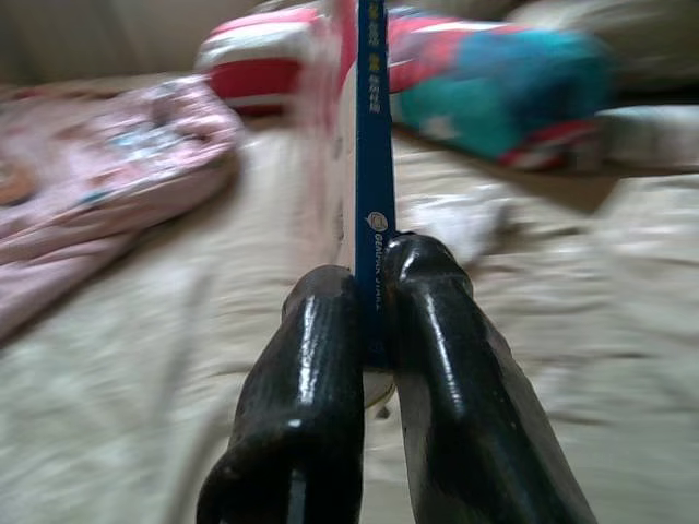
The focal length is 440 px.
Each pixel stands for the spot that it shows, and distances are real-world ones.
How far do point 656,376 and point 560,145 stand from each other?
0.347 meters

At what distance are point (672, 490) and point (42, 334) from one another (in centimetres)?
64.6

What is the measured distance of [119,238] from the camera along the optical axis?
2.019ft

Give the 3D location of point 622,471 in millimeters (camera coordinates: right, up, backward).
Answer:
(219, -168, -343)

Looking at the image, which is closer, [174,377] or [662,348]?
[662,348]

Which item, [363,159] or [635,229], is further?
[635,229]

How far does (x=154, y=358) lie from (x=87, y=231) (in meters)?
0.239

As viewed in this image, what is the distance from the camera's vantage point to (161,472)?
37.7 cm

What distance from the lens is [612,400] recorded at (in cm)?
39.2

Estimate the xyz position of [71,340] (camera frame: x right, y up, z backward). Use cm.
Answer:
(-32.5, -9.5, -51.0)

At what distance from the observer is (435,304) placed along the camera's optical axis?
0.069 meters

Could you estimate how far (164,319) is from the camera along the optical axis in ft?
1.715

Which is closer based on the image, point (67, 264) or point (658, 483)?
point (658, 483)

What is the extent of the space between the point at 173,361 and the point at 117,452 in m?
0.101

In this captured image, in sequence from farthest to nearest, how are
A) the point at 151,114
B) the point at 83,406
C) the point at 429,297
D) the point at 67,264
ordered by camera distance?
the point at 151,114, the point at 67,264, the point at 83,406, the point at 429,297

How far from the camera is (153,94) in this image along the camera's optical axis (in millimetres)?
931

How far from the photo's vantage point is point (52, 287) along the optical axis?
1.799 feet

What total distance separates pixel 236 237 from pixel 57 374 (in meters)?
0.275

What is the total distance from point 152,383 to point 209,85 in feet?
2.341

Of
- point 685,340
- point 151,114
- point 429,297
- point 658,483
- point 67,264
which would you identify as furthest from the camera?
point 151,114

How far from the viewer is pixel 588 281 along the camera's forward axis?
50.7cm

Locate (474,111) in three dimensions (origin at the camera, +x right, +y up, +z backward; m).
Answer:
(0.190, 0.221, -0.647)

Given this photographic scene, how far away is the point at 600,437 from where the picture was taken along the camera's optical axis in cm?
36.7
